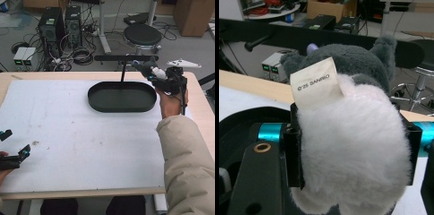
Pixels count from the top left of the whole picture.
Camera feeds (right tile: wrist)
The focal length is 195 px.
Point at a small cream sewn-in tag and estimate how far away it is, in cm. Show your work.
Pixel: (315, 83)
Opposite edges: (293, 93), (337, 77)
Size in pixels = √((337 − 293)² + (93 − 77)²) = 47 px
Actual size ≈ 2.1 cm
Depth = focal length × actual size ÷ size in pixels = 195 × 2.1 ÷ 47 = 8.7 cm
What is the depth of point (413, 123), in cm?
8.8
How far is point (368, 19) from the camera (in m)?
2.690
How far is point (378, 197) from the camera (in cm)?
7.0
